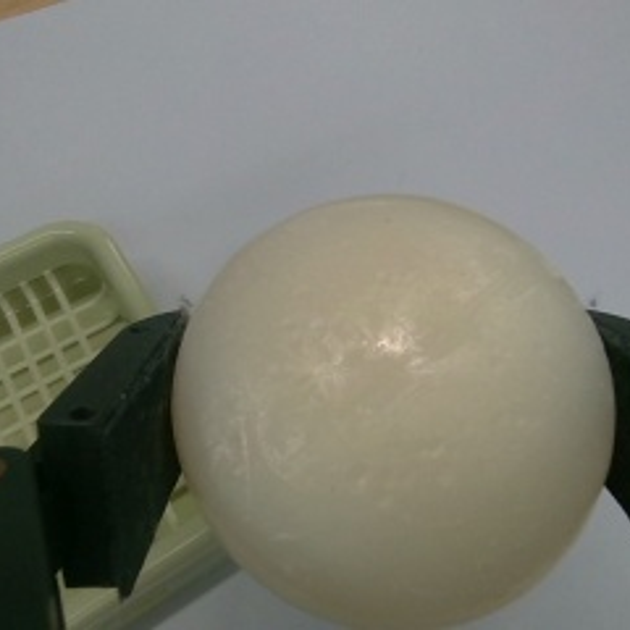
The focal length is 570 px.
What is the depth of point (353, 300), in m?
0.077
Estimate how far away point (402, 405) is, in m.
0.072
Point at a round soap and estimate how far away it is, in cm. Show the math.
Location: (395, 395)
Endpoints: (174, 413), (612, 413)
Apparent size = 612 - 174 = 438 px
True size ~ 6.1 cm
Depth = focal length * true size / apparent size = 570 * 6.1 / 438 = 7.9 cm
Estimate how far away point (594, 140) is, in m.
0.260
